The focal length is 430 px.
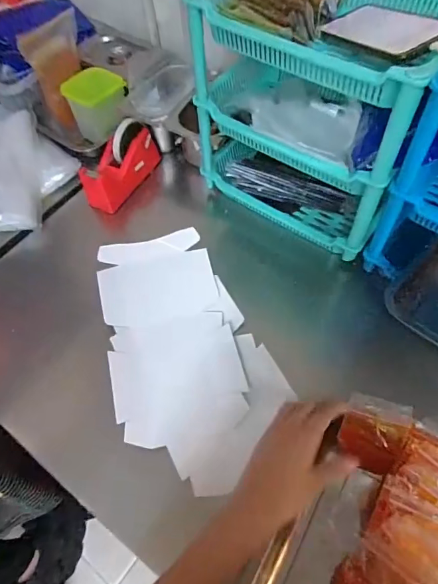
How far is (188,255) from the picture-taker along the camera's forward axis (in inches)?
27.18

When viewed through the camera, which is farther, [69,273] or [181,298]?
[69,273]

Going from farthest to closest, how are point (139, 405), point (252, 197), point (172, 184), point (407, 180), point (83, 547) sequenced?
point (83, 547)
point (172, 184)
point (252, 197)
point (139, 405)
point (407, 180)

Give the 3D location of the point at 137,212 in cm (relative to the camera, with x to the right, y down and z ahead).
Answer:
(-16.6, -16.0, 86.7)

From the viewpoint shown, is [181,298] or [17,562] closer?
[181,298]

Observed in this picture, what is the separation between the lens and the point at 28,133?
0.792 meters

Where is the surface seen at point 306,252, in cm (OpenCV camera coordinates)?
(15.6, -7.1, 76.8)

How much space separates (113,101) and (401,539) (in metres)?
0.805

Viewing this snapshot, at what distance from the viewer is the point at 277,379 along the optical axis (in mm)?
582

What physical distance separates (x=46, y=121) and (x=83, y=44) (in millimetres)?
181

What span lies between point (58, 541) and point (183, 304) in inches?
34.67

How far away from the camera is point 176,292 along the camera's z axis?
2.194 feet

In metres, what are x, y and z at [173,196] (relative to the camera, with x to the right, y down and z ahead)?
(-0.094, -0.199, 0.888)

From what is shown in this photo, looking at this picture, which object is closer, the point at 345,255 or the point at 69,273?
the point at 345,255

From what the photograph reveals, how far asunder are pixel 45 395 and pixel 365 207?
0.657 meters

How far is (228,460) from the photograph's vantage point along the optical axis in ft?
1.760

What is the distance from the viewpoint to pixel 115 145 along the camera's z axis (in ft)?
2.470

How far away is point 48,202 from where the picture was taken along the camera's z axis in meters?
0.767

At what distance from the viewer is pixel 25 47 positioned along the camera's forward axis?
73.2cm

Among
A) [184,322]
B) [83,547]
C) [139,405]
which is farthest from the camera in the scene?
[83,547]

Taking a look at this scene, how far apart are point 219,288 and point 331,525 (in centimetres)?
35.1

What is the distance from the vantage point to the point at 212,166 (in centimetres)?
73.7

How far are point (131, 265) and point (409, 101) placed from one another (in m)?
0.440
